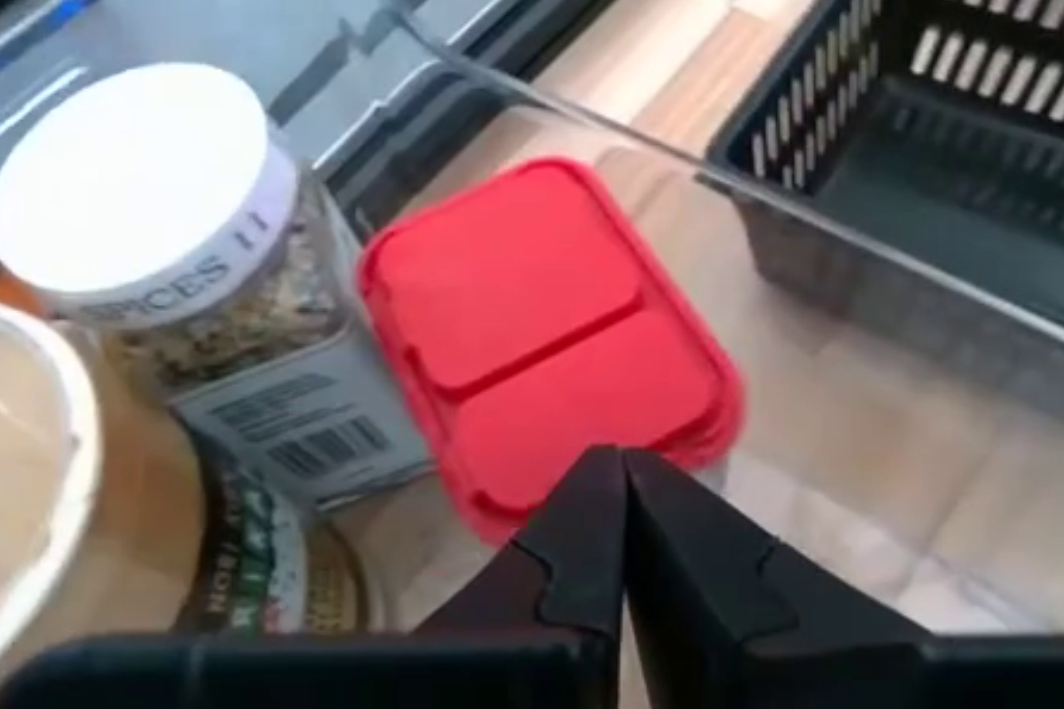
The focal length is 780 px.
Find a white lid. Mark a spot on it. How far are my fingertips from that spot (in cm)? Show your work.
Where the fingertips would meet: pixel (624, 488), depth ~ 11.0 cm
White lid: pixel (146, 182), depth ~ 11.5 cm
Ahead = object depth - fingertip depth = 11.5 - 11.0 = 0.5 cm
Right of the fingertips ~ -7.1 cm
Down from the fingertips ~ -4.5 cm
Total distance = sqrt(ahead**2 + right**2 + down**2) = sqrt(0.5**2 + (-7.1)**2 + (-4.5)**2) = 8.4 cm
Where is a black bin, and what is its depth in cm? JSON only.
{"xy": [1019, 118], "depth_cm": 22.7}
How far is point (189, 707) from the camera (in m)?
0.035
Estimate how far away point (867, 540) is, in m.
0.185
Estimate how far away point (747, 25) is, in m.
0.267
